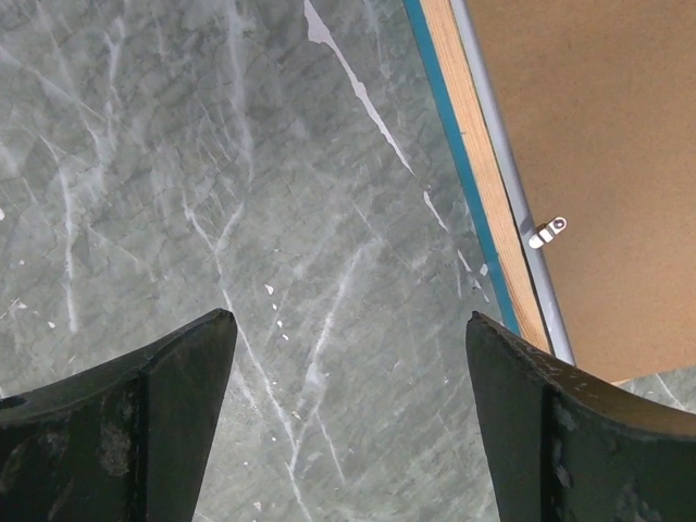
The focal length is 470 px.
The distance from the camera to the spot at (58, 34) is 8.3 inches.
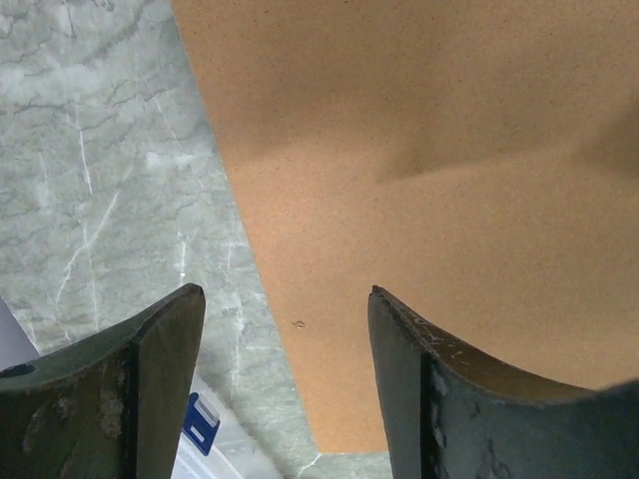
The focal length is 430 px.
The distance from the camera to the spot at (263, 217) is 7.9 inches.
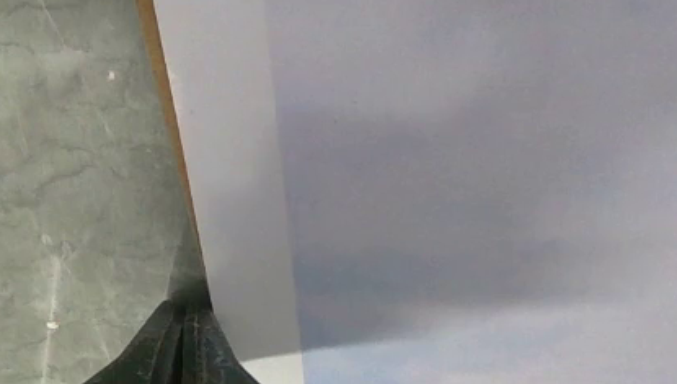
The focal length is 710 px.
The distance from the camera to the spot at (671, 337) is 5.5 inches.
